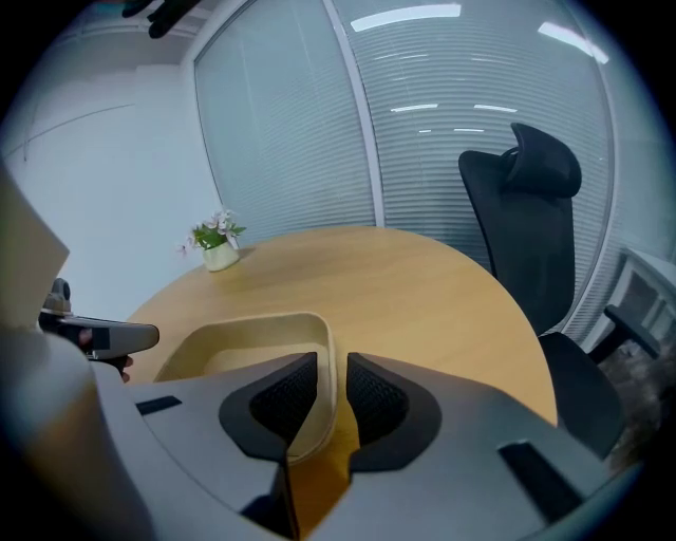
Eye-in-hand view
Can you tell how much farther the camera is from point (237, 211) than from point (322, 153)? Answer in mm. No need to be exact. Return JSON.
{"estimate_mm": 366}
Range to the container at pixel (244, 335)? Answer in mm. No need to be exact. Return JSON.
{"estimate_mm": 144}
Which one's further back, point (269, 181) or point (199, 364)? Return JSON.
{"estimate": "point (269, 181)"}
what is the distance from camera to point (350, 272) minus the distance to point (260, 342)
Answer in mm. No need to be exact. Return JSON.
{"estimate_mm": 129}
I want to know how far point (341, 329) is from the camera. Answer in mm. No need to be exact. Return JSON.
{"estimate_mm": 167}
